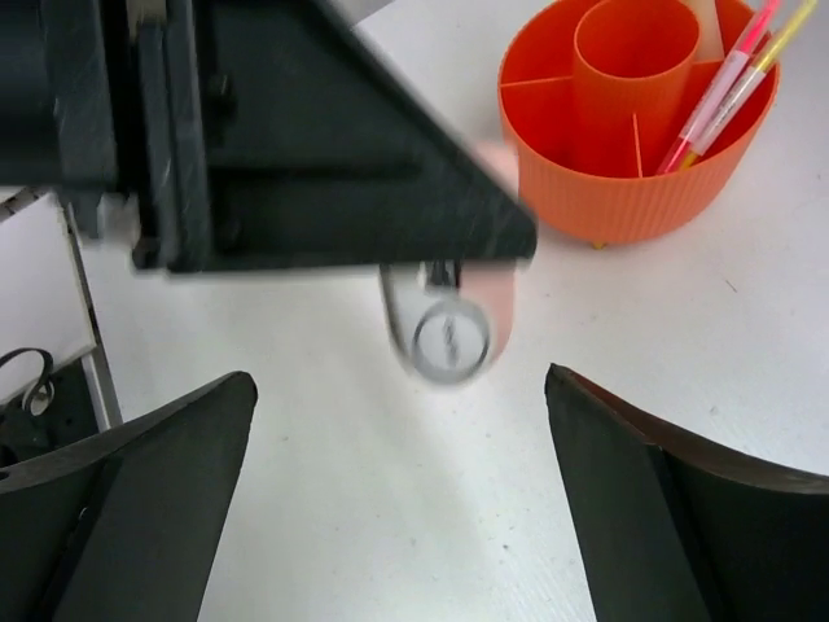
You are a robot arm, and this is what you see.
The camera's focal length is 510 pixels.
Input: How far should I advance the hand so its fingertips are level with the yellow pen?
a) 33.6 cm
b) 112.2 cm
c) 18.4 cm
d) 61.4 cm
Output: c
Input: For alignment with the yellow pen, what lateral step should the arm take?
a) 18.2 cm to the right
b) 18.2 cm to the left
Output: a
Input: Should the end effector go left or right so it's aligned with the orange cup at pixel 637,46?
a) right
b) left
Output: a
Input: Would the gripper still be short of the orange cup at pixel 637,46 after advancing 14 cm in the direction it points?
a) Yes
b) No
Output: a
